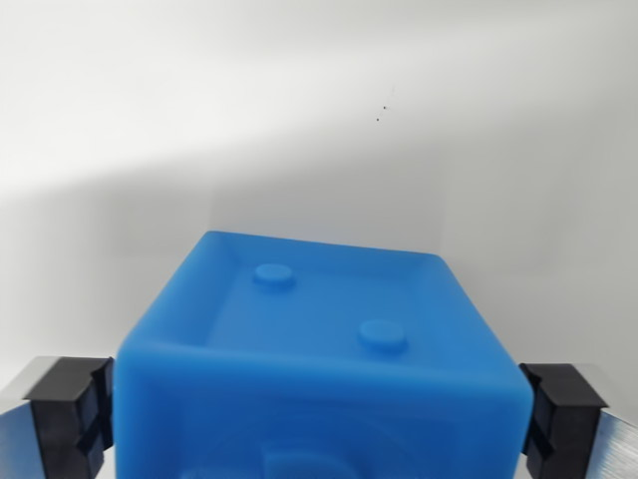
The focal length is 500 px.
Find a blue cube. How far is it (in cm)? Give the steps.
Position in the image: (286, 358)
Endpoints: (119, 355), (507, 355)
Apparent span = 507 - 119 = 388 px
Actual span ~ 5.4 cm
Depth = focal length * actual span / apparent span = 500 * 5.4 / 388 = 7.0 cm
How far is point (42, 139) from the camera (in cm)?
10.8
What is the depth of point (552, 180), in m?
0.11
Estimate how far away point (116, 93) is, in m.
0.10
